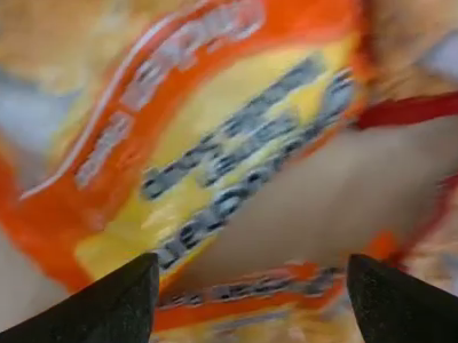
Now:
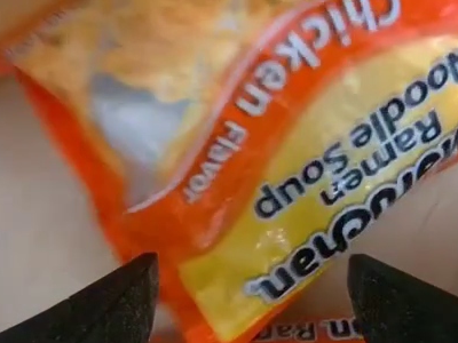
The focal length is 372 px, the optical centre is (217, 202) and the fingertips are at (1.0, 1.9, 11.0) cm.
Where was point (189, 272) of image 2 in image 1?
[84, 250]
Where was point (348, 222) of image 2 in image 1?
[227, 200]
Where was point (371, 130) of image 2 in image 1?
[240, 123]
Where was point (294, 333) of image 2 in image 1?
[186, 299]
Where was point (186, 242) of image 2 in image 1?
[80, 223]
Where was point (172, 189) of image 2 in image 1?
[63, 174]
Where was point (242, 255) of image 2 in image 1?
[133, 232]
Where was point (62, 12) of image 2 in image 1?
out of view
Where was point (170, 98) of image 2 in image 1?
[55, 90]
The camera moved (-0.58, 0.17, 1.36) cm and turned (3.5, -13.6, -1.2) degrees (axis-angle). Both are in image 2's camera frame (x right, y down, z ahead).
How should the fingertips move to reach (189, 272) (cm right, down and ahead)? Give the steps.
Same point in image 1: (84, 250)
Lens distortion: small, but the shift is too small to rely on once the turn is undone
Depth by eye ≈ 10.9 cm
Right of the camera = (x - centre x) * depth / focal length = (189 - 217) * 10.9 / 372 = -0.8 cm
Down from the camera = (y - centre y) * depth / focal length = (272 - 202) * 10.9 / 372 = 2.1 cm
Offset = (right, down, depth) - fingertips = (-0.8, 2.1, 10.9) - (1.0, 1.9, 11.0) = (-1.8, 0.2, -0.1) cm
Between the fingers? yes
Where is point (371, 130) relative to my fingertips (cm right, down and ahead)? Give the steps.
Same point in image 1: (240, 123)
Lens distortion: small
Without the rotation = (240, 123) rotated by (-3.5, 13.6, 1.2) degrees = (332, 145)
Disparity in x = 332 - 371 = -39 px
Pixels from centre = 332 - 217 = 115 px
Depth = (focal length * move right - pixels from centre * move ahead) / disparity = (372 * (-0.58) - 115 * 1.36) / (-39) = (-215.76 - 156.4) / (-39) = -372.16 / (-39) = 9.5 cm
Right of the camera = (x - centre x) * depth / focal length = (371 - 217) * 9.5 / 372 = 3.9 cm
Down from the camera = (y - centre y) * depth / focal length = (130 - 202) * 9.5 / 372 = -1.8 cm
Offset = (right, down, depth) - fingertips = (3.9, -1.8, 9.5) - (1.0, 1.9, 11.0) = (2.9, -3.7, -1.5) cm
Between the fingers? no
